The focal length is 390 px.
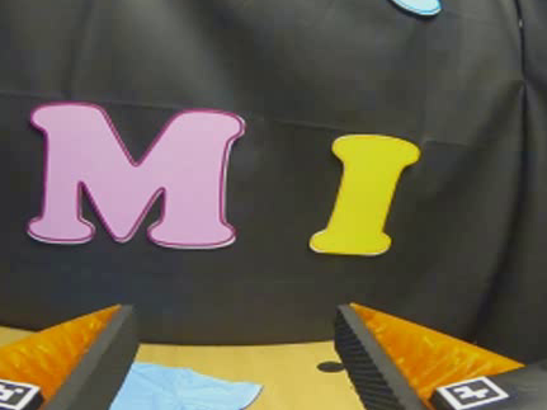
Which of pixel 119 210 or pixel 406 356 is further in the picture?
pixel 119 210

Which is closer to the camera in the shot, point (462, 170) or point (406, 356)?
point (406, 356)

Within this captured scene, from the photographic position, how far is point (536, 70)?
0.66 metres

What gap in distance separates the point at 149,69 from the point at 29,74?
0.21 m

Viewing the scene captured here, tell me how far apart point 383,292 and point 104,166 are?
66.5 cm

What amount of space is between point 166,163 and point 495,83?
718 millimetres

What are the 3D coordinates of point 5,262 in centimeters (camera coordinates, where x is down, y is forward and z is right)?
(14.0, 59.5, -50.6)

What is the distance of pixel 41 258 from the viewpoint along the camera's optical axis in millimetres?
615

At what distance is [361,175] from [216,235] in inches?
11.65

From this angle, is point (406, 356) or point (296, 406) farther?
point (296, 406)

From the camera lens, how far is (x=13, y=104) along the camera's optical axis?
1.652ft

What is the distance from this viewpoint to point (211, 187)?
0.65m

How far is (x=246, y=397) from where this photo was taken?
0.62m

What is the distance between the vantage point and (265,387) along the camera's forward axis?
0.66m

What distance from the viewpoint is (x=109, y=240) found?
63.7cm

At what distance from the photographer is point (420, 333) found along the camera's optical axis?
122 millimetres

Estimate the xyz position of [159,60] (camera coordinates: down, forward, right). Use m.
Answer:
(-0.258, 0.549, -0.177)

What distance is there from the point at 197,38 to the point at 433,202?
0.60 m

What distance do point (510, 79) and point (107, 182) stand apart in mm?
874

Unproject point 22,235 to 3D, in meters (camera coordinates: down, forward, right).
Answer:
(0.075, 0.587, -0.452)

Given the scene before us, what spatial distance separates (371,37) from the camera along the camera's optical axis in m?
0.63
